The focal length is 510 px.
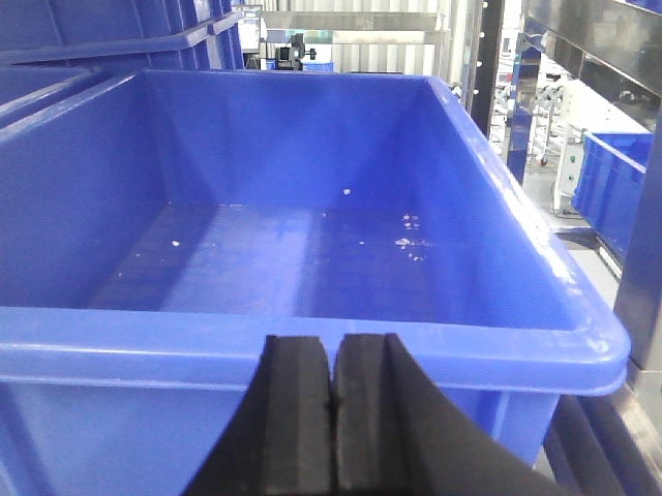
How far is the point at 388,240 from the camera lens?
0.570 metres

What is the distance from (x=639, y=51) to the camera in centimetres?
54.9

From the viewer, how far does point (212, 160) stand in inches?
24.42

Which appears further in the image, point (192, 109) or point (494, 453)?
point (192, 109)

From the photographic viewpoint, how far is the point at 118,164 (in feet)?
1.692

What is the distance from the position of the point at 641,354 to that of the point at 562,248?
178 millimetres

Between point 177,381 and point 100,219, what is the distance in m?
0.351

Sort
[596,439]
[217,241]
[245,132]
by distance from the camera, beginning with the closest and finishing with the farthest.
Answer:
[596,439] → [217,241] → [245,132]

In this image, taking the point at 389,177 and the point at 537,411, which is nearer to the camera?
the point at 537,411

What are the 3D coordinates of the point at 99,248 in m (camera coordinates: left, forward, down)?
(0.215, 0.481, 0.017)

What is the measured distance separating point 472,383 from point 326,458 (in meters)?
0.113

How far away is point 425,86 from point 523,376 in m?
0.449

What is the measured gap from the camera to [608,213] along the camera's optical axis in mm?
939

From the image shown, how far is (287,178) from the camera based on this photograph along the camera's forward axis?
625mm

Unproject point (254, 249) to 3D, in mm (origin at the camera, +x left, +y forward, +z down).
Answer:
(82, 551, 21)

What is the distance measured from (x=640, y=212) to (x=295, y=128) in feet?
1.199

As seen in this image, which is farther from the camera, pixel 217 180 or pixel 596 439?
pixel 217 180

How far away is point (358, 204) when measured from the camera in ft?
2.077

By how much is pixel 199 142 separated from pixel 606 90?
0.493 m

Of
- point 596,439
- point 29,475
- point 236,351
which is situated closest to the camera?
point 236,351

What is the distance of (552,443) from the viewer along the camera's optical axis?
1.263 ft

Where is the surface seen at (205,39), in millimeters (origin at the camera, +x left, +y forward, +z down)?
(159, 656, -241)

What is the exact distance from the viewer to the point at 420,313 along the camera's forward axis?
45.5 centimetres
